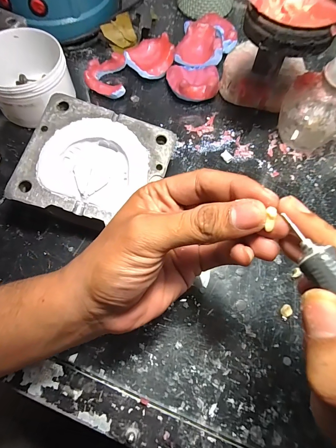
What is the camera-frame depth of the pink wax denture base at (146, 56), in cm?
35.5
